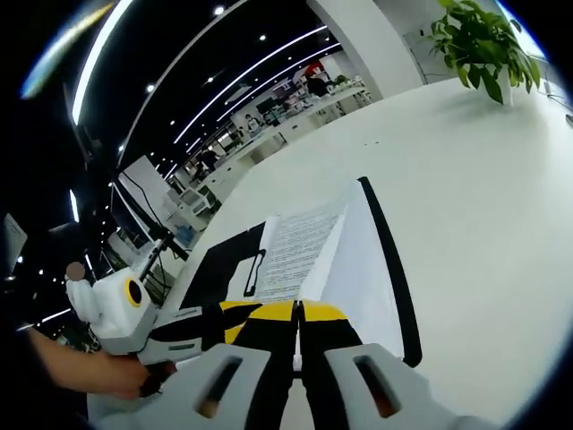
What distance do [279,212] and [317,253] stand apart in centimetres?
20.4

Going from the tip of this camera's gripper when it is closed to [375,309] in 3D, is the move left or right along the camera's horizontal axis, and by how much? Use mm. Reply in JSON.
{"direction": "right", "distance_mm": 72}

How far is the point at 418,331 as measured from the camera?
11.5 cm

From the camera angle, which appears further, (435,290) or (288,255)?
(288,255)

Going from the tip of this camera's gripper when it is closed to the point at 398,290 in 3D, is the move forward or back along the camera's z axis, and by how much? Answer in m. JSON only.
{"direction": "forward", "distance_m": 0.031}

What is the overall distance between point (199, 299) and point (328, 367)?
0.406 m

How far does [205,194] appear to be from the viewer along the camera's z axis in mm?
3012

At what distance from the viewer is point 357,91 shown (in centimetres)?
179.1

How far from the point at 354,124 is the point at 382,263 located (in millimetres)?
643

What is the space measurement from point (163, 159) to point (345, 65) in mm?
6589

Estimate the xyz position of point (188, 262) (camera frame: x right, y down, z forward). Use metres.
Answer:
(-0.371, 0.156, 0.582)

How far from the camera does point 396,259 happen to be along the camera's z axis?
18.5cm

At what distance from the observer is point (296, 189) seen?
19.04 inches

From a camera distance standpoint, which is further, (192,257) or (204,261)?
(192,257)

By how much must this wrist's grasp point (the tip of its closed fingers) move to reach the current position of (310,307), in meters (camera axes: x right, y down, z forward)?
(0.005, -0.011, -0.026)

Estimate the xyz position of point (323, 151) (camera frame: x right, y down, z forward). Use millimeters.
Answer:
(100, -222, 595)

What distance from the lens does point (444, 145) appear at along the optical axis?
0.259 metres

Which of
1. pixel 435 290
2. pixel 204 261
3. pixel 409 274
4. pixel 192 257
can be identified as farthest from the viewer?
pixel 192 257

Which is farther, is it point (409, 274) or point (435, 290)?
point (409, 274)

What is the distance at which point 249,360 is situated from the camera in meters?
0.050

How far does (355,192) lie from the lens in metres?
0.317

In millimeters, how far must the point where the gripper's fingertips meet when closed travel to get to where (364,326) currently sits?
73

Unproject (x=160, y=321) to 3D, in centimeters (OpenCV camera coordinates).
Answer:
(-14.5, 11.1, 14.5)

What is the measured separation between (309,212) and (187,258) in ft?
1.766

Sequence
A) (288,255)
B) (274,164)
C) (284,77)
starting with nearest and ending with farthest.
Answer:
(288,255)
(274,164)
(284,77)

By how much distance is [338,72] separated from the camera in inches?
191.36

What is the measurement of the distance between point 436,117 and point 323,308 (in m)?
0.551
